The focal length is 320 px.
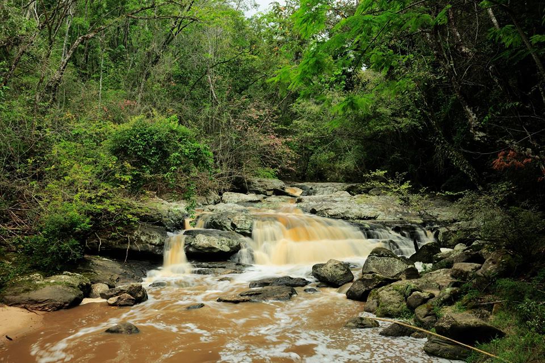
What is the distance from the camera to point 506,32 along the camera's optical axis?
14.6 ft

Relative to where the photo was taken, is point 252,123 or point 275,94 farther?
point 275,94

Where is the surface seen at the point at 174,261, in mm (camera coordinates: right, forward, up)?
(-3109, 9977, -2527)

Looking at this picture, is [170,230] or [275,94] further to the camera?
[275,94]

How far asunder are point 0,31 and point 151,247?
22.4 ft

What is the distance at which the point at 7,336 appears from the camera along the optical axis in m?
4.78

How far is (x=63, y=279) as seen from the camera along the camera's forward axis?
6770 mm

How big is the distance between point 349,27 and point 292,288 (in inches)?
230

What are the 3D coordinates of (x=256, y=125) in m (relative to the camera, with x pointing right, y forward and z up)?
(-0.94, 18.97, 3.34)

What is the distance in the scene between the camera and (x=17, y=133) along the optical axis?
27.4 feet

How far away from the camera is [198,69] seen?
18.8m

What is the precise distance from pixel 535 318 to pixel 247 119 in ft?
53.1

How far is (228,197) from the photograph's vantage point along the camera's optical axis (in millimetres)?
16922

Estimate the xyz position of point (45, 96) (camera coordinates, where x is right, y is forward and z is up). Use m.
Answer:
(-7.57, 10.55, 2.84)

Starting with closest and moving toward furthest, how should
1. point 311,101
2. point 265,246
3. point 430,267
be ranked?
point 430,267
point 265,246
point 311,101

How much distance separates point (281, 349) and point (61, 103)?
1396 centimetres

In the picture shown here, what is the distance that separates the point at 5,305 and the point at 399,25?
26.0ft

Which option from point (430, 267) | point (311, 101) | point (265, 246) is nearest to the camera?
point (430, 267)

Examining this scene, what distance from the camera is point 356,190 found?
18.9m

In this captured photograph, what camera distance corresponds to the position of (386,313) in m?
5.59

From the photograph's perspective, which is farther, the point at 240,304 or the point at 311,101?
the point at 311,101

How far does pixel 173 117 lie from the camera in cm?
1087

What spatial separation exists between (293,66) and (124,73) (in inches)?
660
